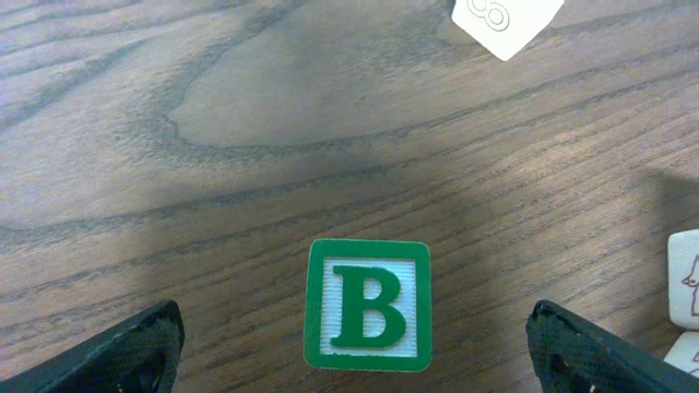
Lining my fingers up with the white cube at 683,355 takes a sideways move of 0.100 m to the right.
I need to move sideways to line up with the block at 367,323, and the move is 0.004 m to the right.
